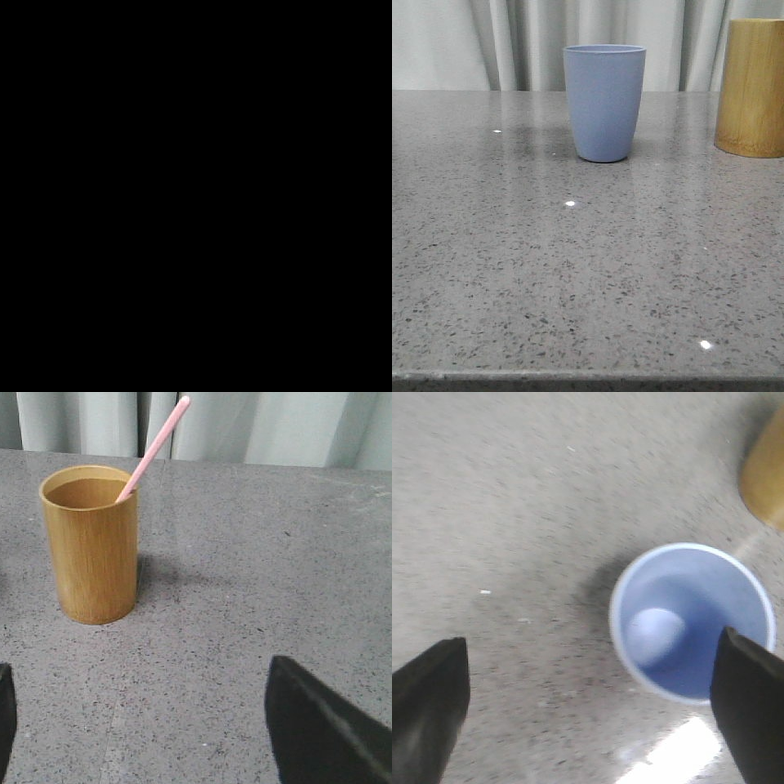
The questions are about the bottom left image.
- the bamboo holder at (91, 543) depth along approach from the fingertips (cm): 25.5
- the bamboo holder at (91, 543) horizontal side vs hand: left
